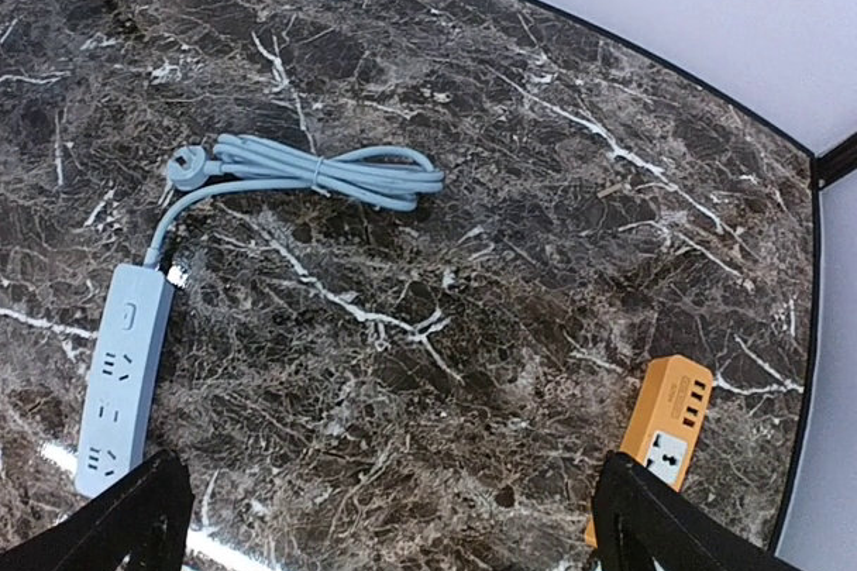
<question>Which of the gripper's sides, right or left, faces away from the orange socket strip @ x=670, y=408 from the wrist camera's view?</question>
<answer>left</answer>
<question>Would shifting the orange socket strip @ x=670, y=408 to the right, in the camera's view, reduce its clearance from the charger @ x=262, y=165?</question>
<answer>no</answer>
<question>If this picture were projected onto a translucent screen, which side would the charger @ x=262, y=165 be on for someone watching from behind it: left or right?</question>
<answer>right</answer>
